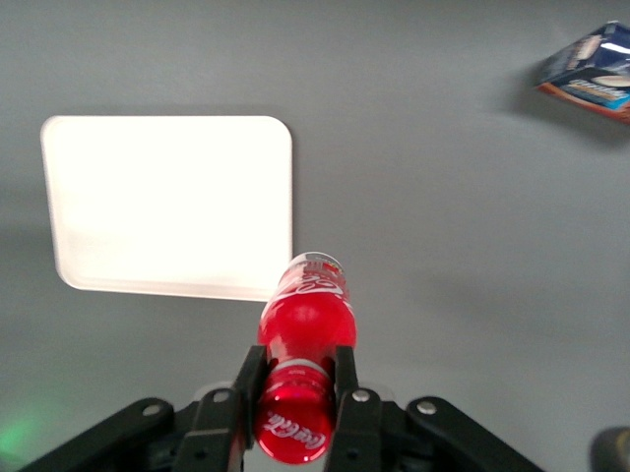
What depth does the camera see the tray @ x=168, y=202 at?
a. 22.2 inches
b. 37.4 inches
a. 22.2 inches
Need the farther of the box @ x=591, y=70 and the bottle @ x=305, y=329 from the camera.
a. the box
b. the bottle
a. the box
What's the camera's distance to pixel x=262, y=403?
a. 1.3 inches
b. 2.0 inches
c. 3.2 inches
d. 5.0 inches
d. 5.0 inches
